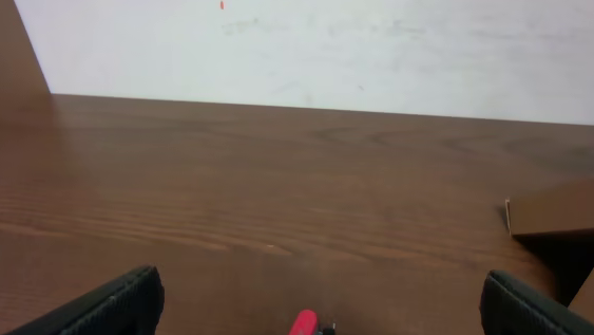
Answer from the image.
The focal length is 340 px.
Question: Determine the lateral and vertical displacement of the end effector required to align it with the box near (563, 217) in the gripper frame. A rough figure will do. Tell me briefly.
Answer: It's 20 centimeters right and 9 centimeters down.

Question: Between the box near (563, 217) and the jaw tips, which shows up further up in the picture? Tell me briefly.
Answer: The box near (563, 217) is further up in the picture.

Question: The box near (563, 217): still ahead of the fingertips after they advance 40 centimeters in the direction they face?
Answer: Nope

